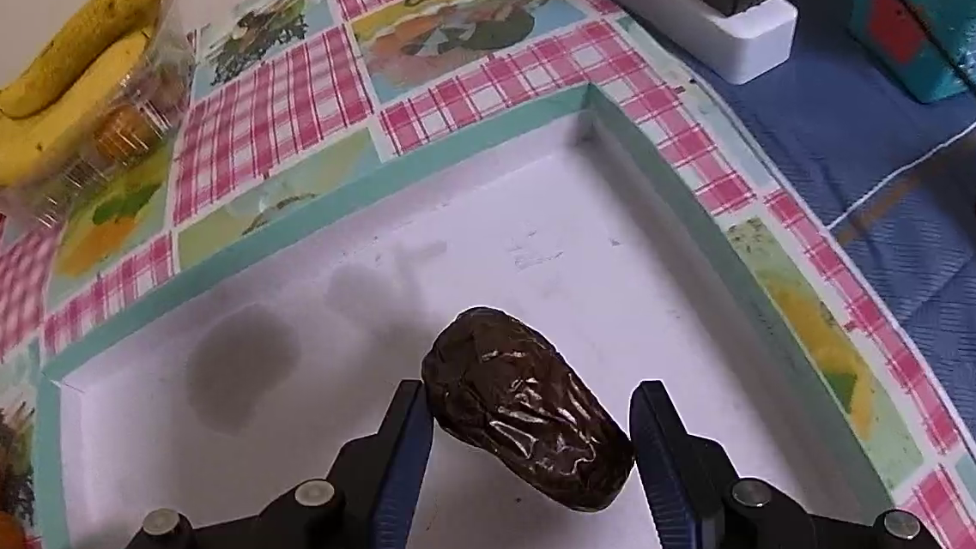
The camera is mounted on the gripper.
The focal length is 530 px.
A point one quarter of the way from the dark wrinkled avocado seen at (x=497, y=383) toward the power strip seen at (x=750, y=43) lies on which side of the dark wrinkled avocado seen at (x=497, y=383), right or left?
right
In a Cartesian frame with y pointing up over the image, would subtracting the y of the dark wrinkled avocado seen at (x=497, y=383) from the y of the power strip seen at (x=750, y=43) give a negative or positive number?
positive
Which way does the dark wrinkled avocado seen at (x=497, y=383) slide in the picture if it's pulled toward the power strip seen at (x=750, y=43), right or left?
right
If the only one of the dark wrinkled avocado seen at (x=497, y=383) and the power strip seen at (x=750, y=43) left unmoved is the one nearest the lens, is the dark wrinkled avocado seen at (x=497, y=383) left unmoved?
yes
